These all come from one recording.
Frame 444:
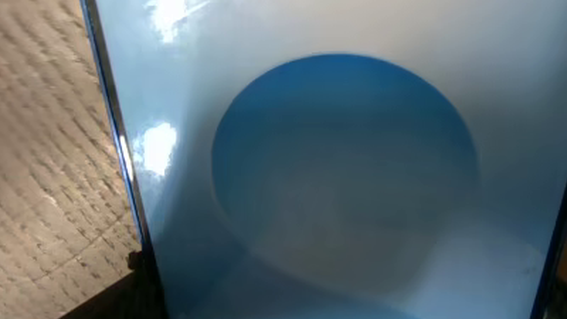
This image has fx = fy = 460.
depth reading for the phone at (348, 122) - 7.0 cm
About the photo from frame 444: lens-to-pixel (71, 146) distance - 9.2 cm
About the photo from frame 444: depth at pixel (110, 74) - 7.4 cm
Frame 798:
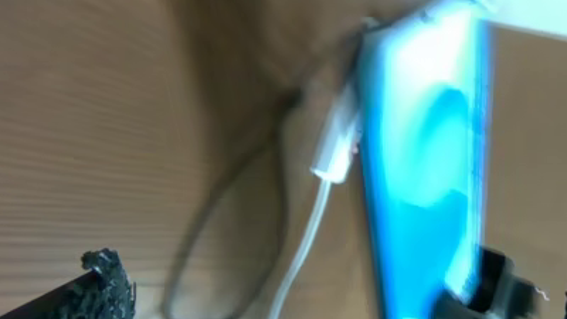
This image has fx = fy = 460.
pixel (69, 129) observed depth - 24.7 cm
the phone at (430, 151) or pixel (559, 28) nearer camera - the phone at (430, 151)
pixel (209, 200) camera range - 38.4 cm
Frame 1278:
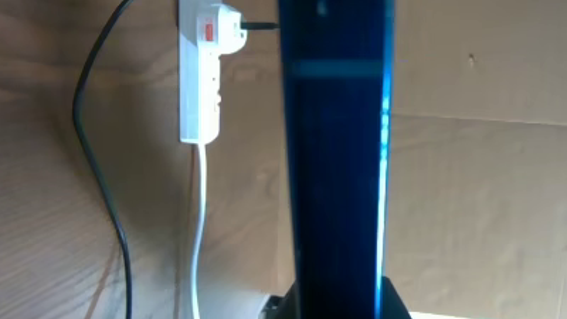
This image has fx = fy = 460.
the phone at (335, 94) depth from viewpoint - 5.2 cm
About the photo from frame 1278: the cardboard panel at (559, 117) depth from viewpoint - 79.8 cm
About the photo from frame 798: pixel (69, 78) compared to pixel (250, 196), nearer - pixel (69, 78)
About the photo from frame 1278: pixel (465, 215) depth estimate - 88.8 cm
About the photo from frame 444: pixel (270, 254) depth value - 8.5 cm
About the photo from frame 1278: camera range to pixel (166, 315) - 54.4 cm
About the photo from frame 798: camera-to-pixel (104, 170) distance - 27.6 cm
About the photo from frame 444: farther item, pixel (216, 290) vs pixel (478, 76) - pixel (216, 290)
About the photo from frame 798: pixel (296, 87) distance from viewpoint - 45.8 cm
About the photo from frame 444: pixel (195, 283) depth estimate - 9.2 cm
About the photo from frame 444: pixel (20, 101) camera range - 8.9 cm
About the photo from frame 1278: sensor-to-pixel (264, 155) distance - 87.1 cm
